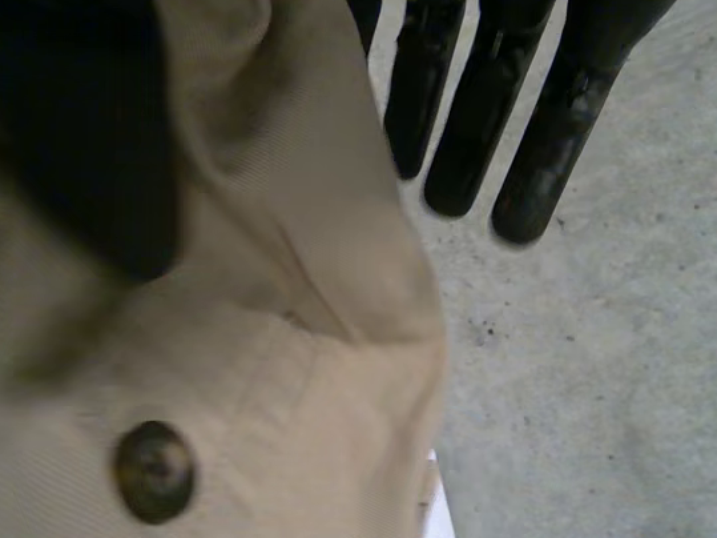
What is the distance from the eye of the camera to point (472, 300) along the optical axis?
1.625 ft

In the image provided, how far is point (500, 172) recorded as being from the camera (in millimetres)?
517

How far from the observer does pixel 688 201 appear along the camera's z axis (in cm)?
43.5

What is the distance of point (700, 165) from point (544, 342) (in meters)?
0.197

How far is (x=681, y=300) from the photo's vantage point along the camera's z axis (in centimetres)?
41.9

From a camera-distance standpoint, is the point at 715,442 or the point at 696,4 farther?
the point at 696,4

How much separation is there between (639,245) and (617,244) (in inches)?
0.64

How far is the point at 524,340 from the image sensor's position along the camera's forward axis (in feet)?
1.526

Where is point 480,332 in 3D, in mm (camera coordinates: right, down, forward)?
(112, 58, 484)

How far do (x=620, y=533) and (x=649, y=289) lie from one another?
189 millimetres

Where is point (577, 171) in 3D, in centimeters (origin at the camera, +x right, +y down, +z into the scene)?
(20.2, -9.0, 48.3)

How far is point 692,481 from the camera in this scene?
387 mm

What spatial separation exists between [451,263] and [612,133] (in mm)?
188

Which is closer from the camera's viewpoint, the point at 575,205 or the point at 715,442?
the point at 715,442

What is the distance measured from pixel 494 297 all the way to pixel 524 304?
28 mm

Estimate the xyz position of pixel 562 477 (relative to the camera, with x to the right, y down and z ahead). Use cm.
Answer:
(16.3, 16.7, 42.5)

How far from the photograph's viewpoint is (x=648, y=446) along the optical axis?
405 millimetres

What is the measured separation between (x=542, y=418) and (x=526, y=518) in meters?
0.080

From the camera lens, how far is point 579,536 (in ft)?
1.344

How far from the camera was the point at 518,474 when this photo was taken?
440 millimetres
